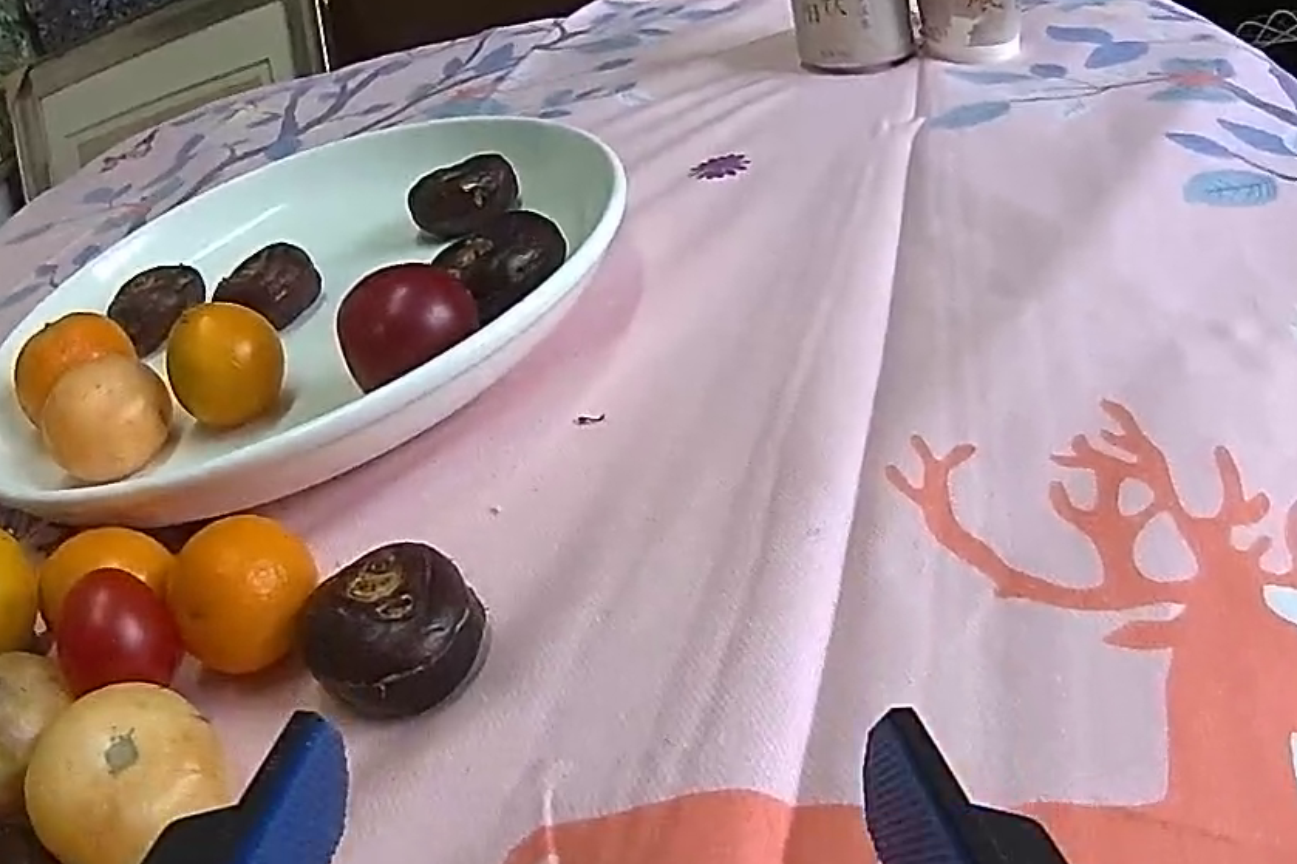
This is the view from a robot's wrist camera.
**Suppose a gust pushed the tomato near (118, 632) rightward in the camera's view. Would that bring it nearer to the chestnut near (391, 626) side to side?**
Yes.

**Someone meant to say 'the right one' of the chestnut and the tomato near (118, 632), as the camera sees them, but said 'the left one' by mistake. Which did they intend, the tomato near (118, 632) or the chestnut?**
The chestnut.

